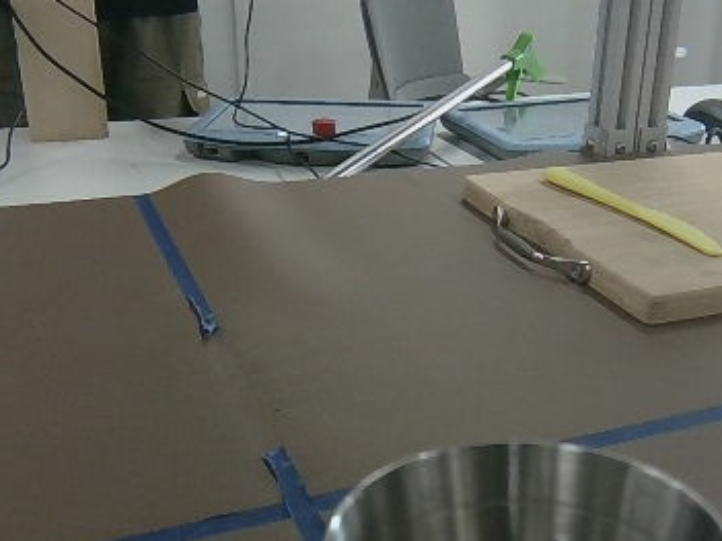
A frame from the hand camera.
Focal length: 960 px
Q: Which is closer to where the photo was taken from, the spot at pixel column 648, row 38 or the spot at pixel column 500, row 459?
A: The spot at pixel column 500, row 459.
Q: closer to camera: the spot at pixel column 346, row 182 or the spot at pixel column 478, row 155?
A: The spot at pixel column 346, row 182.
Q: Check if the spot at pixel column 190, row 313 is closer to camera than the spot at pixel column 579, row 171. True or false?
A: True.
